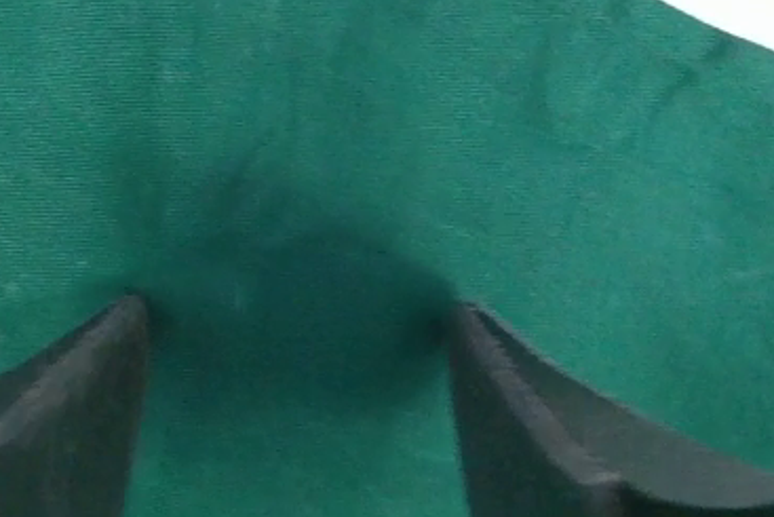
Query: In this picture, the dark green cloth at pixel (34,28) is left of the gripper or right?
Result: left
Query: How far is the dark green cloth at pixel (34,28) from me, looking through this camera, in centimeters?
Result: 14.0 cm
